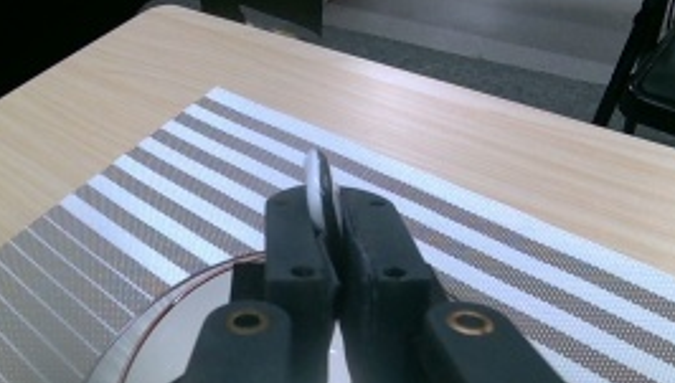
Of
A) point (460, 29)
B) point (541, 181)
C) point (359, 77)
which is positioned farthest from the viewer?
point (460, 29)

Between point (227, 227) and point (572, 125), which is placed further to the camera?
point (572, 125)

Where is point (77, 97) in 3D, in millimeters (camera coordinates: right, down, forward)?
(-209, -76, 423)

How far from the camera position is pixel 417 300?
0.259 ft

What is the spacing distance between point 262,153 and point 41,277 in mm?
155

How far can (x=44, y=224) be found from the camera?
1.065 ft

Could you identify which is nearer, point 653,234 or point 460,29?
point 653,234

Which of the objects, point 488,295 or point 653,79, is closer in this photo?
point 488,295

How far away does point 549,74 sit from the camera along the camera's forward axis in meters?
1.536

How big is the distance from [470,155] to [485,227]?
0.193 ft

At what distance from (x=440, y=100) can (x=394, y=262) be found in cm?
32.8

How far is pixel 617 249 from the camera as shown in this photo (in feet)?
0.976

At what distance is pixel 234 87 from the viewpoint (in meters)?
0.419

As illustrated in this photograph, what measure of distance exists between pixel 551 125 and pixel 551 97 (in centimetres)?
118.2

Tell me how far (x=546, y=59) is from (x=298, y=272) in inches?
65.15

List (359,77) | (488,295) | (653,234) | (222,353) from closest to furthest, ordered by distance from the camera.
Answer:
(222,353)
(488,295)
(653,234)
(359,77)

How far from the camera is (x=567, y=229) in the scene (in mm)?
308

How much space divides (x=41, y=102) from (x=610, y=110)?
2.555 feet

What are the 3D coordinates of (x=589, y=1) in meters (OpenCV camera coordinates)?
(0.770, -0.587, 1.796)

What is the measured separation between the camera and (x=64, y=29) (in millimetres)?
1320

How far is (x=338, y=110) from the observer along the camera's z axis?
39.2cm

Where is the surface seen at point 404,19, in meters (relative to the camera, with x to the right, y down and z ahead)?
(0.208, -0.549, 1.793)

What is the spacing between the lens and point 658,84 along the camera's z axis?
78.7 centimetres
